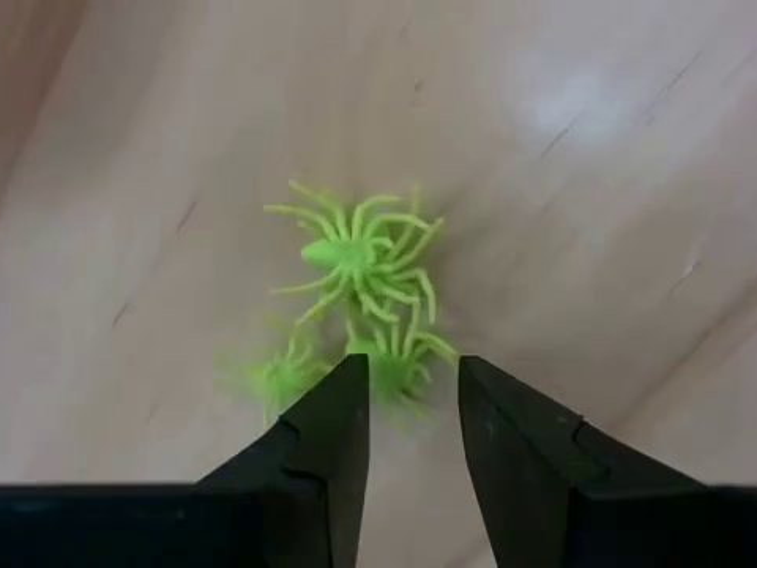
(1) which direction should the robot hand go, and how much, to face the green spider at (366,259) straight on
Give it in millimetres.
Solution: 11 mm to the left and 25 mm up
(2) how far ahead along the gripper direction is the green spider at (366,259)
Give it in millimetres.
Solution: 5 mm
